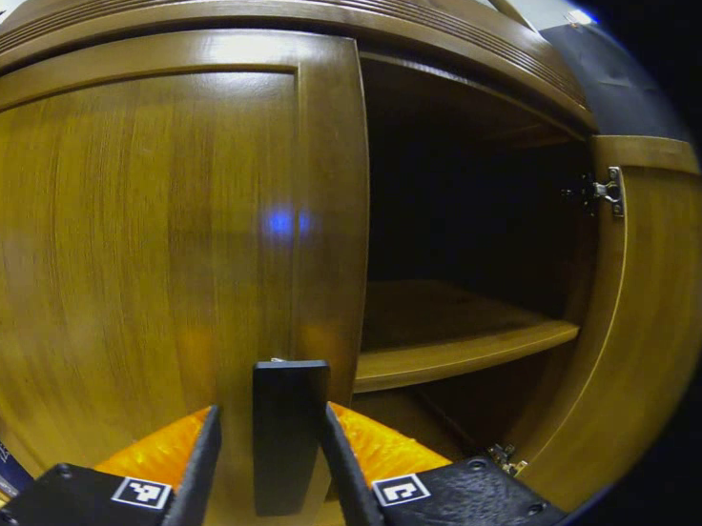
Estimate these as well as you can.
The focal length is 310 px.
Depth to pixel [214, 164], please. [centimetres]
The depth is 10.9 centimetres.
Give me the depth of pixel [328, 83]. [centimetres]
About 11.7 centimetres.
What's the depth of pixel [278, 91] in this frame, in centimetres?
It's roughly 11.1 centimetres from the lens.
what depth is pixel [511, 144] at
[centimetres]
Somewhere near 27.9 centimetres.
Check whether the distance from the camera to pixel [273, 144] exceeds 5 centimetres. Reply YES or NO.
YES
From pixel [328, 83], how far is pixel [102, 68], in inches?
About 4.2 inches, straight-line.
